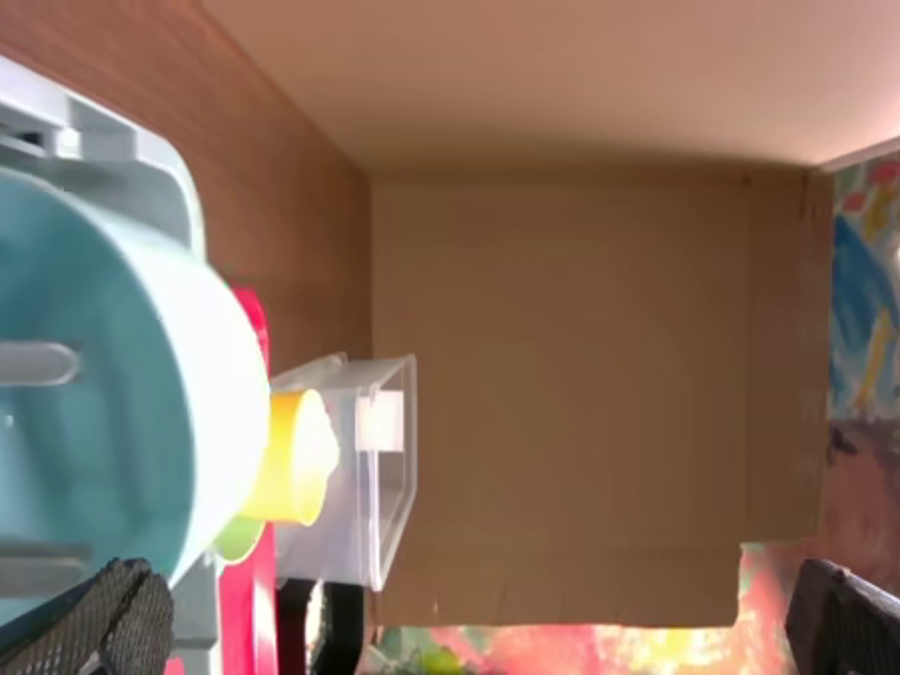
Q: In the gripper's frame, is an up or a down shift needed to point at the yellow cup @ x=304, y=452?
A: down
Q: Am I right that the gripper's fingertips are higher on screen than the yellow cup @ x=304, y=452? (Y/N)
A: N
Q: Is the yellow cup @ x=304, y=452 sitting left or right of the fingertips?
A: left
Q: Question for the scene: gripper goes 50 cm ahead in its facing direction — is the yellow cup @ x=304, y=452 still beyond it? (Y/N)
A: N
